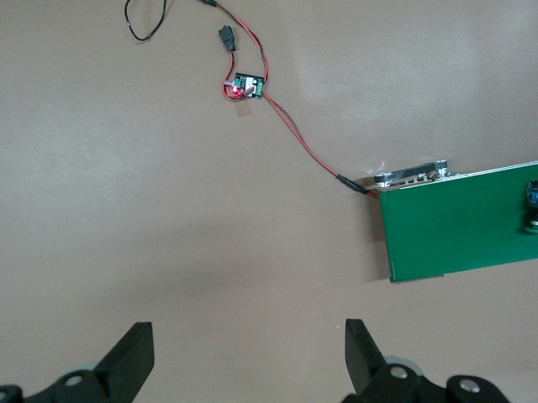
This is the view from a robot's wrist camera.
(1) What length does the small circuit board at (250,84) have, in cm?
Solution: 5.0cm
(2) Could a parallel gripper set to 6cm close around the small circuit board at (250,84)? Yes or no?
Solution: Yes
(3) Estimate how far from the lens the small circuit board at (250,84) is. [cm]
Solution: 54.2cm
